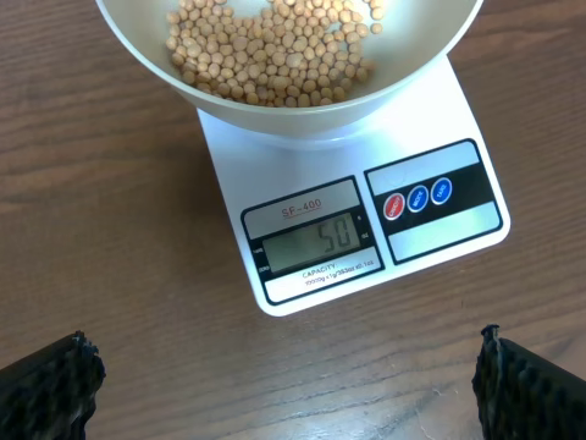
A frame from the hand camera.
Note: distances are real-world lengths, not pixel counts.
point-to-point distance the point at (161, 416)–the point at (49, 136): 18.4 cm
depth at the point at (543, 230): 24.0 cm
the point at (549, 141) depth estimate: 25.0 cm
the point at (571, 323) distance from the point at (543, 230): 5.6 cm
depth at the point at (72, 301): 23.0 cm
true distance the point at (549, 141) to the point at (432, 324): 13.9 cm
